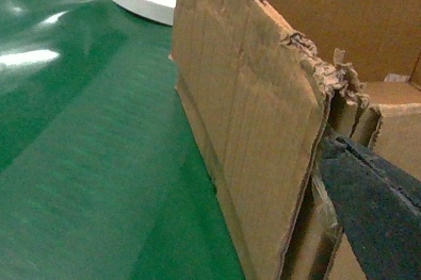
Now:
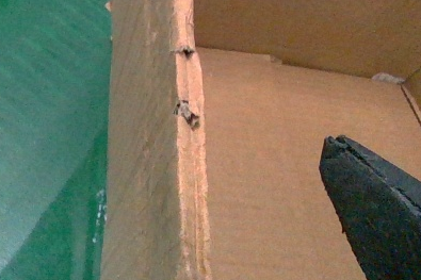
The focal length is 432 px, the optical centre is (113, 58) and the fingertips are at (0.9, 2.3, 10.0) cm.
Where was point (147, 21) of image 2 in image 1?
[214, 12]
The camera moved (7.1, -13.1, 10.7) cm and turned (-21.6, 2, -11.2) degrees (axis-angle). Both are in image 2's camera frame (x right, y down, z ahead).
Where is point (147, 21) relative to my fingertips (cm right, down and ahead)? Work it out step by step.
Same point in image 1: (214, 12)
Lens distortion: small
Without the rotation = (214, 12) rotated by (21.6, -2, 11.2) degrees = (233, -144)
Parallax in y = -144 - 21 = -165 px
Pixels from centre = -144 - 58 = -202 px
Depth = (focal length * move down - pixels from centre * move ahead) / parallax = (432 * (-13.1) - (-202) * 10.7) / (-165) = (-5659.2 - (-2161.4)) / (-165) = -3497.8 / (-165) = 21.2 cm
Right of the camera = (x - centre x) * depth / focal length = (147 - 113) * 21.2 / 432 = 1.7 cm
Down from the camera = (y - centre y) * depth / focal length = (21 - 58) * 21.2 / 432 = -1.8 cm
Offset = (right, down, depth) - fingertips = (1.7, -1.8, 21.2) - (0.9, 2.3, 10.0) = (0.8, -4.1, 11.2) cm
Between the fingers? no
